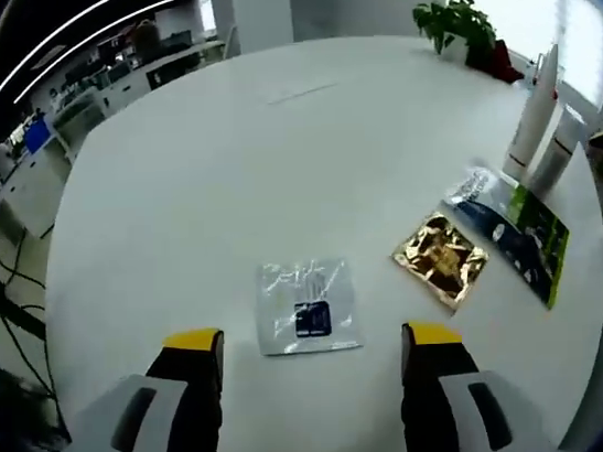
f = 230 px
From the lens, the round white table at (226, 155) is about 25.7 cm away.
The straight-line distance between the gold sachet at (441, 259) and the round white table at (226, 155) is 24.6 cm.
The distance separating the surface at (352, 282) and the surface at (151, 151) is roughly 34.2 cm.
As far as I can tell, the gold sachet at (441, 259) is 15.4 cm from the camera.
The distance from the surface at (262, 402) to the surface at (405, 160) is 24.9 cm.
The depth at the surface at (374, 259) is 16.1 cm.
